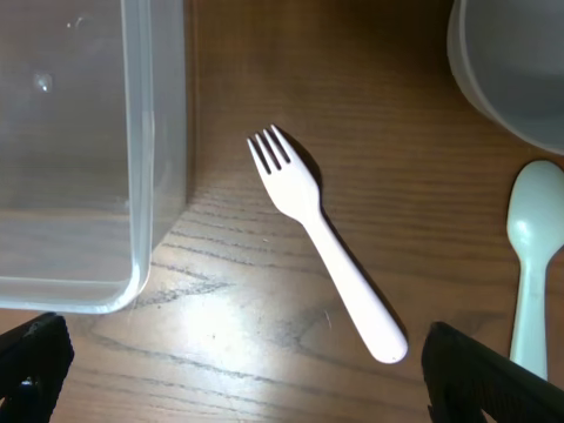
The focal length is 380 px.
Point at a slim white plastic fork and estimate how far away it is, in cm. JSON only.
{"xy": [289, 182], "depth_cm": 21.3}
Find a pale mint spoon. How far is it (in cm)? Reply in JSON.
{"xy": [543, 209], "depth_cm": 19.8}
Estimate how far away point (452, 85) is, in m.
0.198
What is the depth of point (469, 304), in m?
0.221
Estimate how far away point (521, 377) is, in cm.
6.6
